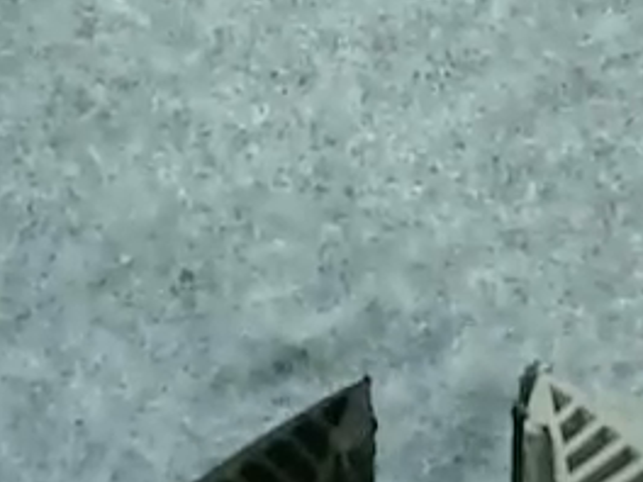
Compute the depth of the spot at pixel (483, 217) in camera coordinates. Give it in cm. 13.4cm
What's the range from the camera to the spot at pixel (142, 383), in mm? 144mm
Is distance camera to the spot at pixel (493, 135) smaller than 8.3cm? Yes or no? no
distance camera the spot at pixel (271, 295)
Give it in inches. 5.5in
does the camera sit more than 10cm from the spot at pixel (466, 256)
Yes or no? yes
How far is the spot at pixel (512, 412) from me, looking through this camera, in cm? 12.8cm
